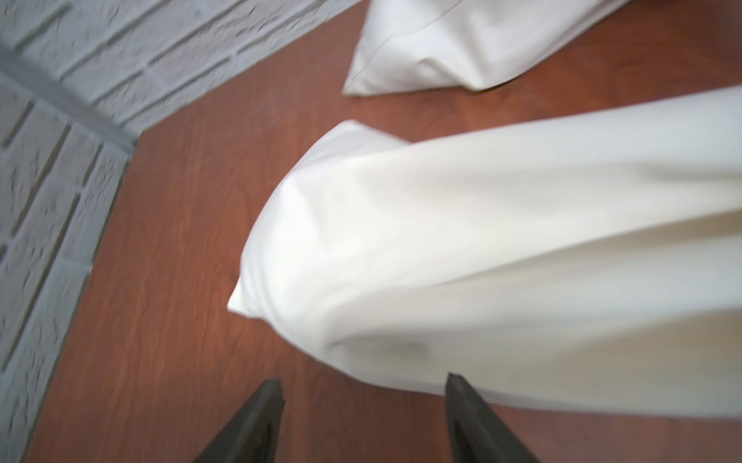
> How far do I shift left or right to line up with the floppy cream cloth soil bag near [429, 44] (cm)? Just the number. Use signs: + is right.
5.5
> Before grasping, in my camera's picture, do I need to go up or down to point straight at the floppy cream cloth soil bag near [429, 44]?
up
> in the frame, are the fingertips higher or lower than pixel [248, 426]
higher
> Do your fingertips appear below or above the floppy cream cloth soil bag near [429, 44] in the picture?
below
